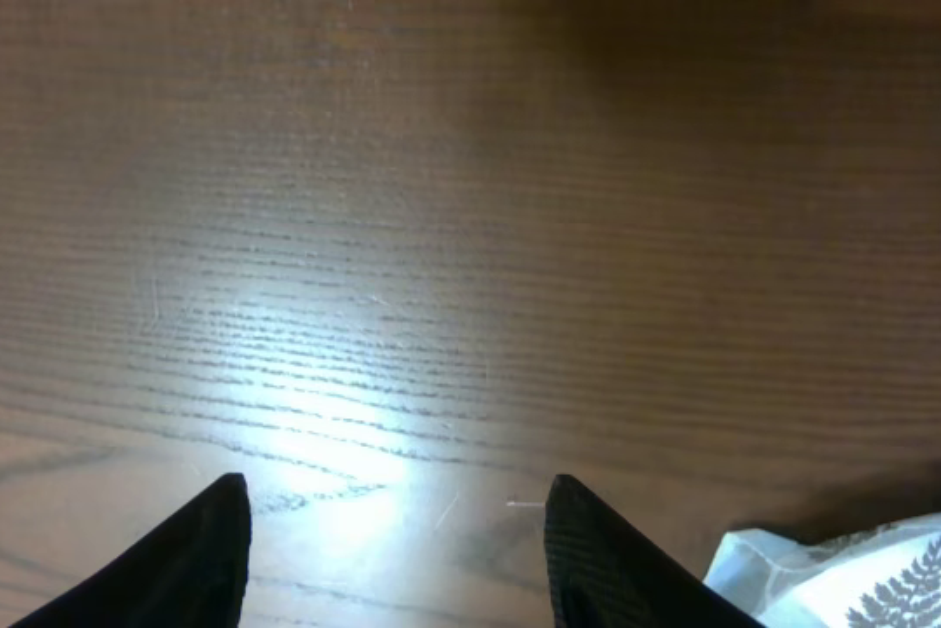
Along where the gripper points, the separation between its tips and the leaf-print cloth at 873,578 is 7.6 centimetres.
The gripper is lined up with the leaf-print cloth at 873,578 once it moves 17.5 centimetres to the right and 10.3 centimetres down.
